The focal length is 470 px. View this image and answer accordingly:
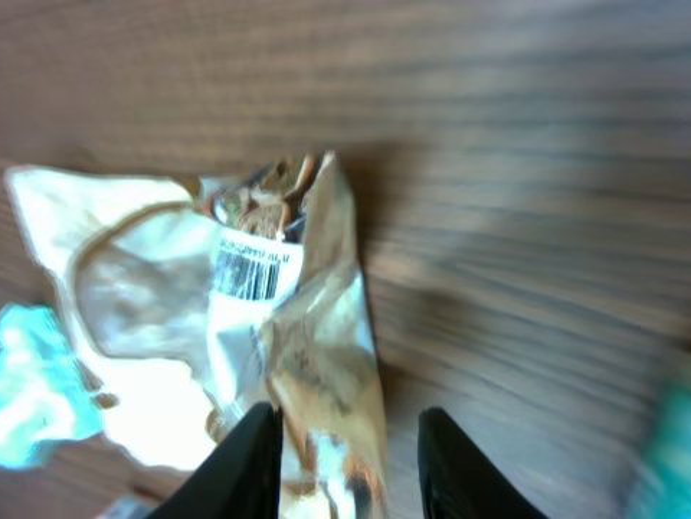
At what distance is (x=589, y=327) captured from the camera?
133 millimetres

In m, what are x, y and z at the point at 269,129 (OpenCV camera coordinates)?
(-0.026, -0.045, 0.163)

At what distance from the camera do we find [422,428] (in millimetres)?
90

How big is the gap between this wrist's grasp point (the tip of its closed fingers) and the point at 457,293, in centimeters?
6.7

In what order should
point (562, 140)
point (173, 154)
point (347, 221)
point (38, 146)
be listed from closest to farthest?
point (562, 140) → point (347, 221) → point (173, 154) → point (38, 146)

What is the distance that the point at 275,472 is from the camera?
0.09m

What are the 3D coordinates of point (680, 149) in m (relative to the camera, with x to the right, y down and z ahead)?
(0.082, -0.027, 0.110)

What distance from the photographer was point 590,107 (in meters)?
0.12

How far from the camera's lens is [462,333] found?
0.15m

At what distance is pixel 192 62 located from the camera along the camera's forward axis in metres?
0.17

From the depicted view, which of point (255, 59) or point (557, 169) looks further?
point (255, 59)

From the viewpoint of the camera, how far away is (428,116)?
136 mm

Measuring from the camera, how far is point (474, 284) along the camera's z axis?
14.5 centimetres

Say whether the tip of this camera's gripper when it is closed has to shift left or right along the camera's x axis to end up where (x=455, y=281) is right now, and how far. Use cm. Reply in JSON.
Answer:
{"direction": "right", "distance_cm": 3.2}

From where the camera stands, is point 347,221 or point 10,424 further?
point 10,424

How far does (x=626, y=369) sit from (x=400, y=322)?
6.9 cm

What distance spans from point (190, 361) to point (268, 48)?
120mm

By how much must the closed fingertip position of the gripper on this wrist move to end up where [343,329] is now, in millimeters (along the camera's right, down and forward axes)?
(-3, -12, 53)

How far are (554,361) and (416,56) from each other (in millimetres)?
99

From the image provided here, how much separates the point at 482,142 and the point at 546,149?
17 mm

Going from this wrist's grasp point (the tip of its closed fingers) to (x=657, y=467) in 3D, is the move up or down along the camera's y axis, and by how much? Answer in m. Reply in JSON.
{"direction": "down", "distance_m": 0.027}

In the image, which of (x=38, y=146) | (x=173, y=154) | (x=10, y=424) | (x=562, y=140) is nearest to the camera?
(x=562, y=140)

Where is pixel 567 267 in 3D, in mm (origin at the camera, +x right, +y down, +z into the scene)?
(63, 2, 130)

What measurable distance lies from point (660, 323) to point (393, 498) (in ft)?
0.40

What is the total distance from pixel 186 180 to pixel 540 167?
0.13 metres

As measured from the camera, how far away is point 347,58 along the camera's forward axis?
0.466ft
